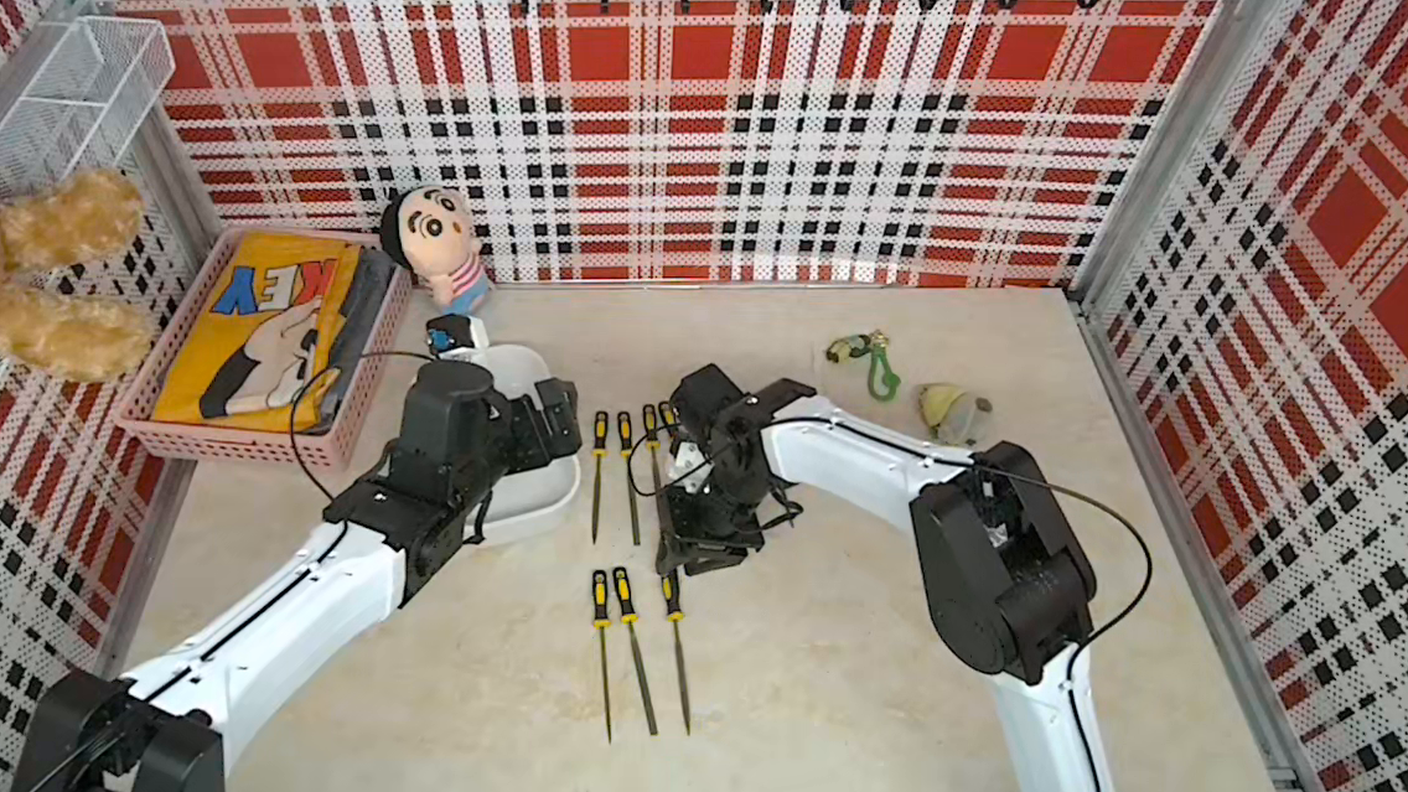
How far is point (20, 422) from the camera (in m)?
0.850
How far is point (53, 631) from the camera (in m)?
0.898
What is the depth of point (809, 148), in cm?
113.0
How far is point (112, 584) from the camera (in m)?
1.003
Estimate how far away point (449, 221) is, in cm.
112.8
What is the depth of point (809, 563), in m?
0.979
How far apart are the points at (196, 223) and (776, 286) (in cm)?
77.0
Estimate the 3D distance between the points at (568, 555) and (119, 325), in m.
0.508
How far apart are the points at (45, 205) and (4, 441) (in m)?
0.287
